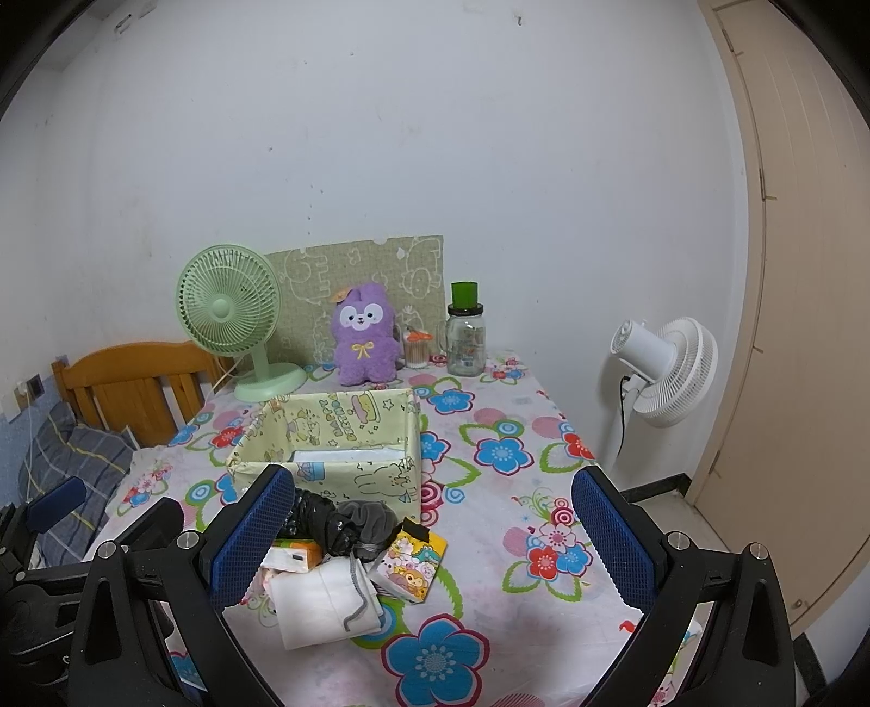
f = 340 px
If you stuck a marker halfway between the purple plush toy and the white fan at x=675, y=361, which side of the marker would the purple plush toy be on, right or left? Left.
Would moving the white fan a bit to the left, as the camera sees it, bring it sideways closer to the purple plush toy? Yes.
